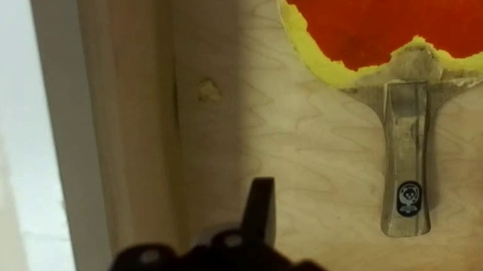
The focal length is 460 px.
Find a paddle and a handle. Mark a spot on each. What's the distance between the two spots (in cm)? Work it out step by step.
Paddle: at (407, 65), depth ≈ 26.8 cm
Handle: at (406, 161), depth ≈ 28.7 cm
Gap in the image plane ≈ 5.6 cm
Depth gap = 28.7 - 26.8 = 1.9 cm
Straight-line distance = sqrt(gap in the image plane^2 + depth gap^2) = sqrt(5.6^2 + 1.9^2) = 5.9 cm
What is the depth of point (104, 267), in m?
0.19
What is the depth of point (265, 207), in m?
0.13
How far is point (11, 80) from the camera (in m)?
0.15
